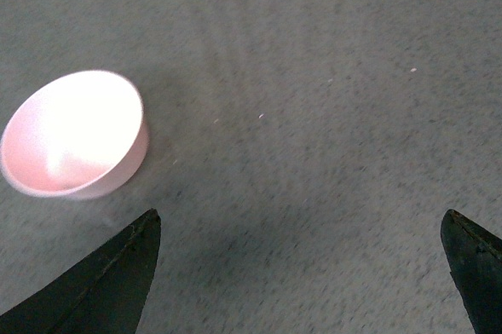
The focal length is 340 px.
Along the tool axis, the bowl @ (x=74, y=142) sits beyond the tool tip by 7.5 in.
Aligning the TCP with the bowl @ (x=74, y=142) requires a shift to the left.
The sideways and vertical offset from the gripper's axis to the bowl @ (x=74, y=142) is 7.5 in left and 3.3 in down.
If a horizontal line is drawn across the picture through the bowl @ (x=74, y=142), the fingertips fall below it.
